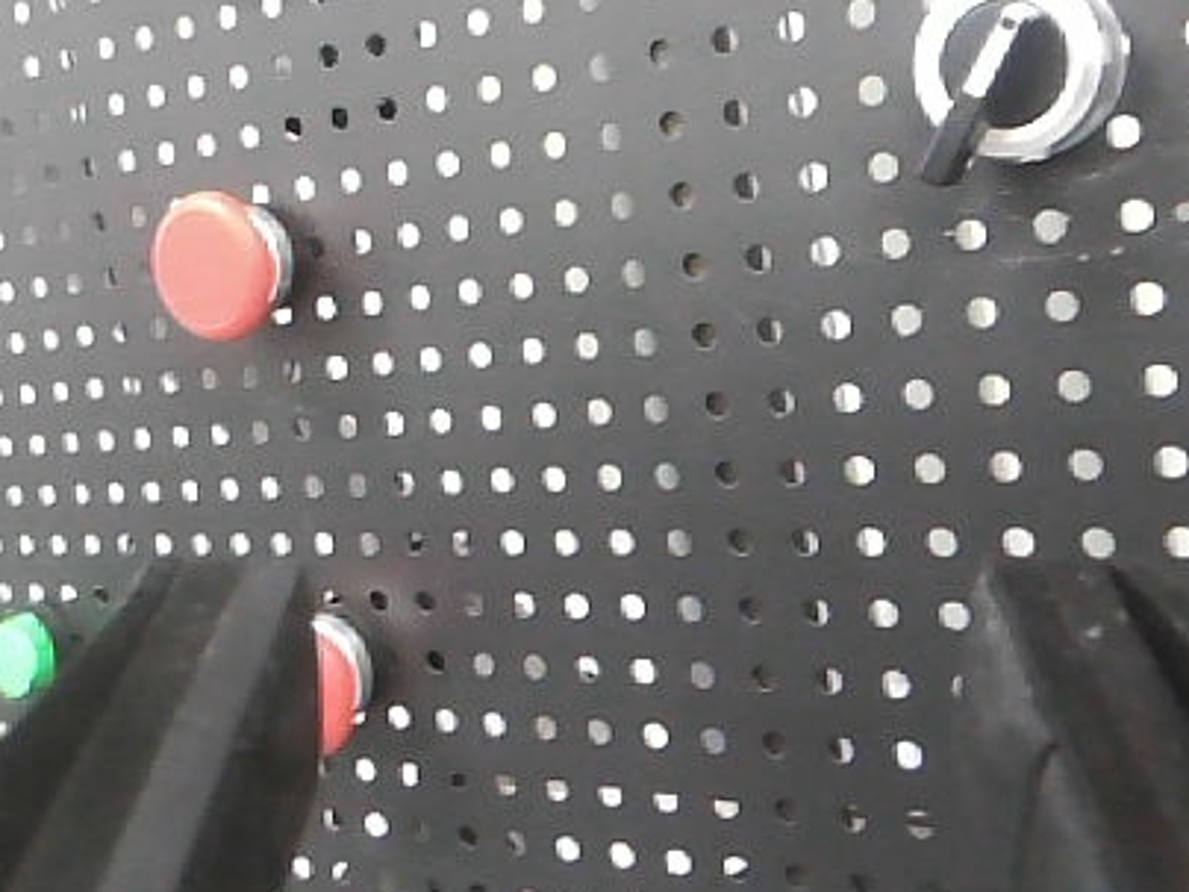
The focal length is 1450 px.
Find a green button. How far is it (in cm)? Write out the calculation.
Position in the image: (19, 646)
Endpoints: (19, 613), (19, 699)
Size in pixels = 699 - 613 = 86 px
Actual size: about 2.6 cm
Distance = focal length * actual size / size in pixels = 1450 * 2.6 / 86 = 43.8 cm
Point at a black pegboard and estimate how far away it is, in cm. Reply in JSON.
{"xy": [648, 407], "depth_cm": 33.0}
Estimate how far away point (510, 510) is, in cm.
35.4
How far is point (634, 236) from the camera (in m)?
0.323
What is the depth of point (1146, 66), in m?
0.264
